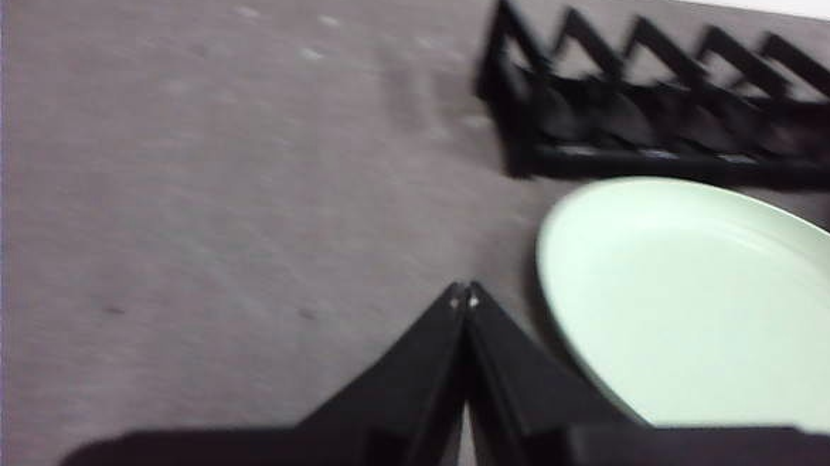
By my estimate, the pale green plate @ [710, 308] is 321 mm from the camera.
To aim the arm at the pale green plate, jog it 122 mm right and 103 mm down.
